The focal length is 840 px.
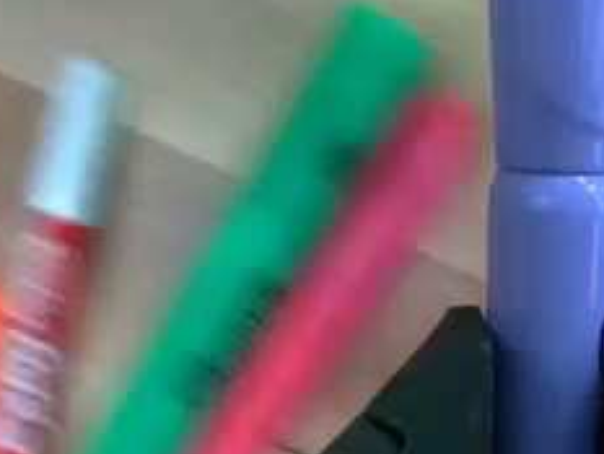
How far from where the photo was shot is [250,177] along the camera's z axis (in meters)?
0.156

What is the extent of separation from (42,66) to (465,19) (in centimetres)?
8.7

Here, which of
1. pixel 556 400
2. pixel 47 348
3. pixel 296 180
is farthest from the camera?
pixel 47 348

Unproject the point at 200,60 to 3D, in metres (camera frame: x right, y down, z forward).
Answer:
(-0.019, -0.033, 0.174)

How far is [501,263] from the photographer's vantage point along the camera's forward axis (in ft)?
0.308

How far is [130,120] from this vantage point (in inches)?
6.98

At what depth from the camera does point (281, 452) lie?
6.42 inches

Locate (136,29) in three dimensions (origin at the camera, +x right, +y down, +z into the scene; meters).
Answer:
(-0.032, -0.040, 0.178)

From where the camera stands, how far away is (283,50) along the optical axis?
169 millimetres

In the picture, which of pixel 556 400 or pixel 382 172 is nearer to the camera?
pixel 556 400

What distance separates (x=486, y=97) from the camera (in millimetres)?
157

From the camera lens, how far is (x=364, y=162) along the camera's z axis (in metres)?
0.154

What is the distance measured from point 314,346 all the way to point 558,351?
7.1cm

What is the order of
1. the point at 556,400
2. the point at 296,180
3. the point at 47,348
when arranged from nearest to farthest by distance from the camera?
the point at 556,400
the point at 296,180
the point at 47,348

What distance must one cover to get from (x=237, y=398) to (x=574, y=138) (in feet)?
0.292

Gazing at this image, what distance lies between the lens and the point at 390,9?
0.538ft

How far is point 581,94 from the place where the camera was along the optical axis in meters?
0.088

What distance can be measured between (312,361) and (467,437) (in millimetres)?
89

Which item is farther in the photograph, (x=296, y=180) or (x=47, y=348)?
(x=47, y=348)

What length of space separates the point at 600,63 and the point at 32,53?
131mm

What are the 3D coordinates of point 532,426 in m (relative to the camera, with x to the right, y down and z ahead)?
(0.026, 0.022, 0.091)
